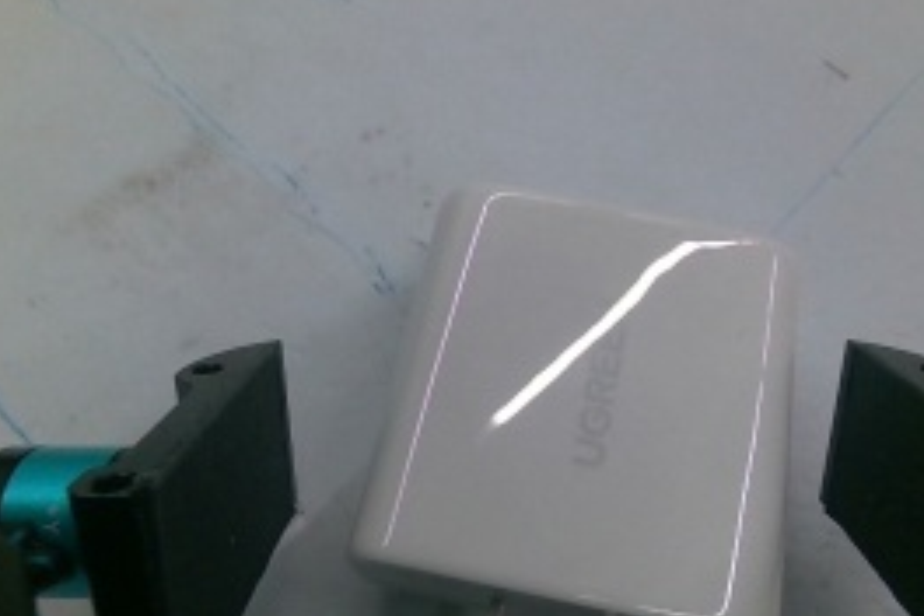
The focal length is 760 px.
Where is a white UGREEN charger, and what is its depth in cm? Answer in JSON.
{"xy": [645, 306], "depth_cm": 9.2}
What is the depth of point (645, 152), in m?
0.130
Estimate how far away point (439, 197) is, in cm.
12.5
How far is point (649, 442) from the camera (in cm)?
8.6
